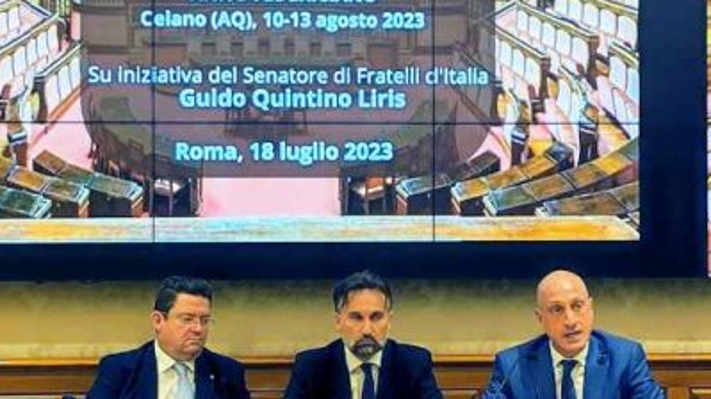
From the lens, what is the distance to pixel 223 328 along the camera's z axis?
506 cm

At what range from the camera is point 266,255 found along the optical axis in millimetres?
4827

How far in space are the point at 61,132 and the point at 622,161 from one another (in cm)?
184

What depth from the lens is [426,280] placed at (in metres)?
5.06

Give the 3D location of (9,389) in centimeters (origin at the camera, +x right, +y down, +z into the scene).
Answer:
(-116, 64, 498)

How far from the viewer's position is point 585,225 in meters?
4.80

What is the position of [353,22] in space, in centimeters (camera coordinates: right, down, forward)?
(-1, -58, 480)

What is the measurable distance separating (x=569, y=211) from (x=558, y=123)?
29cm

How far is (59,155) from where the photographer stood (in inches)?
189

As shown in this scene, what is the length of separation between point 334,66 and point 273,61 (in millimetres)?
198

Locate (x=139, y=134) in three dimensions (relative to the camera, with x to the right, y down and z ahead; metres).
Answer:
(-0.70, -0.21, 4.78)

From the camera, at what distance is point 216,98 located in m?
4.79

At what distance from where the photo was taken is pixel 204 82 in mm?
4788

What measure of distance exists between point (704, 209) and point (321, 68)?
1358 mm

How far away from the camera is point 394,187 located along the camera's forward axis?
4.80 m

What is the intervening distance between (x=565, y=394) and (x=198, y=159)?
1.46 m

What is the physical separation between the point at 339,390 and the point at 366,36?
120 cm

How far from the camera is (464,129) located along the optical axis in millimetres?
4792
